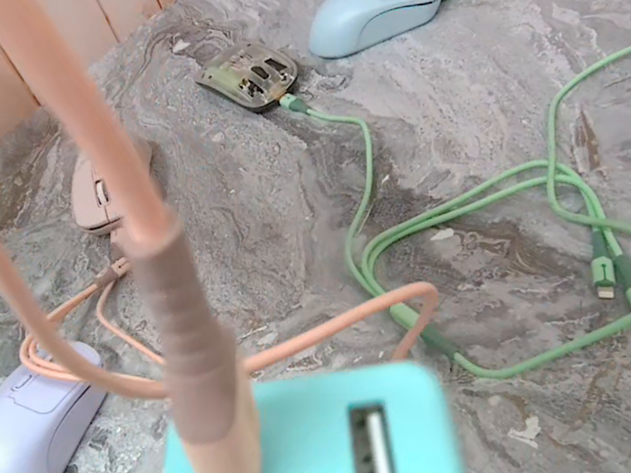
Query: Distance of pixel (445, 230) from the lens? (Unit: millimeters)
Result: 353
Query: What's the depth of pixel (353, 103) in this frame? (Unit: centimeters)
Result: 46.2
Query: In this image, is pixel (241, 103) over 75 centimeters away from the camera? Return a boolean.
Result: false
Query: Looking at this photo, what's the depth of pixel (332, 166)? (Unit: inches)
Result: 16.7
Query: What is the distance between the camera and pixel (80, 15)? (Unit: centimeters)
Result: 68.7
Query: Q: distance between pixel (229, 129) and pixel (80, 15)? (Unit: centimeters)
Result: 31.1
